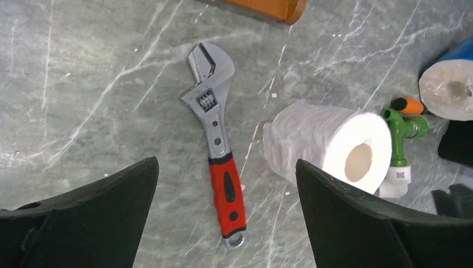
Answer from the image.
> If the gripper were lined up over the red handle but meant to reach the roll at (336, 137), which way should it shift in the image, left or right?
right
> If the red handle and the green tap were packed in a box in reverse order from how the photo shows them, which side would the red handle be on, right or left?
right
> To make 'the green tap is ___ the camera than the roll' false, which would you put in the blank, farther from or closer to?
closer to
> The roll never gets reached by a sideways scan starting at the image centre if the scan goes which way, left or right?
left
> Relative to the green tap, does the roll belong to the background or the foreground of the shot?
the foreground
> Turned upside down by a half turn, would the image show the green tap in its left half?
yes
